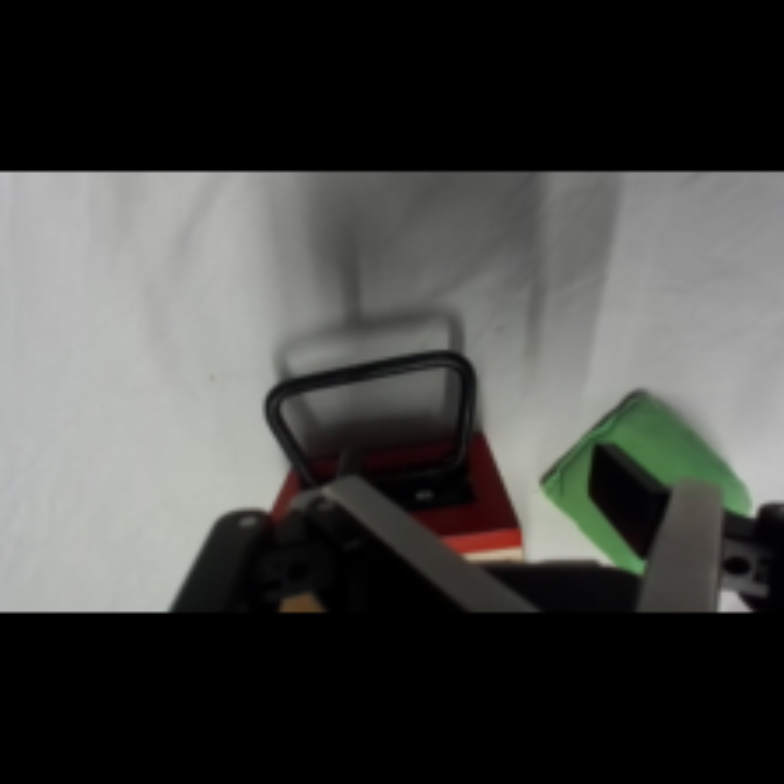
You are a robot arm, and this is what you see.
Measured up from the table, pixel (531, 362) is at 0 mm.
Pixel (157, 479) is 0 mm above the table.
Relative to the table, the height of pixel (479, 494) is 60 mm.
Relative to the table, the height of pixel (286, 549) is 146 mm.
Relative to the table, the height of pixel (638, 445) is 19 mm.
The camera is 220 mm above the table.
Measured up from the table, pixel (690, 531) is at 154 mm.
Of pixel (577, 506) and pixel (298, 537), pixel (577, 506) is lower.
